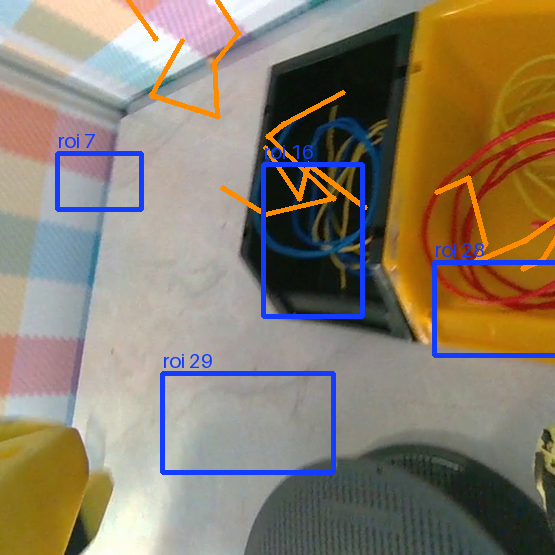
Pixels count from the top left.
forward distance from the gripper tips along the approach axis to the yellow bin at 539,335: 4.5 inches
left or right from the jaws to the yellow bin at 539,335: Right
